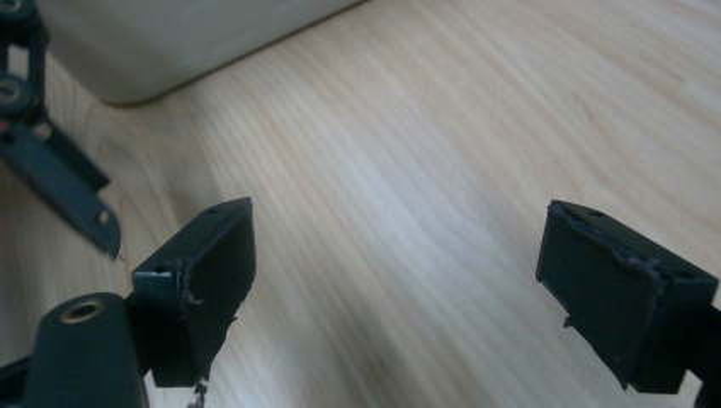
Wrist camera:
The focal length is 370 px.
Prompt: which one closer to camera, pixel (363, 84) or pixel (72, 272)?
Response: pixel (72, 272)

Prompt: Give me the range from the camera to the bin wall near (187, 39).
Response: I'd say 18.4 centimetres.

Prompt: Estimate, in the real 3D scene, the distance from pixel (150, 323) to the bin wall near (187, 39).
Response: Best guess: 16.6 centimetres.

Prompt: How far off is pixel (493, 349) from whoever took this picture?
Response: Estimated at 13.7 centimetres.

Prompt: Pixel (150, 323) nearer to the lens than pixel (628, 206)? (yes/no)
Response: yes

Prompt: Q: distance between pixel (363, 84) and pixel (72, 272)?
Response: approx 16.3 centimetres

Prompt: Need the farther of pixel (473, 337) and pixel (368, 136) from the camera.
Response: Pixel (368, 136) is further away.

